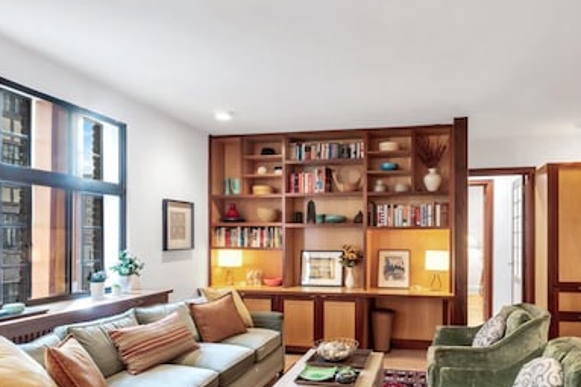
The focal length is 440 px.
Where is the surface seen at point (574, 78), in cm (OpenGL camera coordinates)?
(221, 89, -335)

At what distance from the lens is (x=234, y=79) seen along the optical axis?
3.69m

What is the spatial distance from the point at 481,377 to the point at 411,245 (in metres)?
2.82

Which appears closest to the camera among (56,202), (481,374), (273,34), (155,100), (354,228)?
(481,374)

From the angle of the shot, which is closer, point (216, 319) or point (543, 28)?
point (543, 28)

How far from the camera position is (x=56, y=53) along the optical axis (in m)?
3.35

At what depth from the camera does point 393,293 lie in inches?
185

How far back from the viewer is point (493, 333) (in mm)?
2840

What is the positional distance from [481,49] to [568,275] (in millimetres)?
3203

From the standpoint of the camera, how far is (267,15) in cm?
263

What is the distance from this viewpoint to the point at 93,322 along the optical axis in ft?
9.66

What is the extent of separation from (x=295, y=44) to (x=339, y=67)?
0.50 meters

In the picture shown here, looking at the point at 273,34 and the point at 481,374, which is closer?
the point at 481,374

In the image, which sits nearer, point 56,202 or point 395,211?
point 56,202

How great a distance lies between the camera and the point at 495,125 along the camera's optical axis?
15.9ft

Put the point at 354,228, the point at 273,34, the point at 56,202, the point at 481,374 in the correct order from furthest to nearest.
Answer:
the point at 354,228, the point at 56,202, the point at 273,34, the point at 481,374

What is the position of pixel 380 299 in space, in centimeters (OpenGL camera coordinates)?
(109, -129, -519)

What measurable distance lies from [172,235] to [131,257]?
2.85 feet

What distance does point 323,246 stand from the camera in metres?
5.46

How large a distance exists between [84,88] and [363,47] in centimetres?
228

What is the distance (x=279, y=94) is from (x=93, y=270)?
223cm

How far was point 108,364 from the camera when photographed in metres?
2.74

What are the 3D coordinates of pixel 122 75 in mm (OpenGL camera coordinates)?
(-1306, 912, -3718)
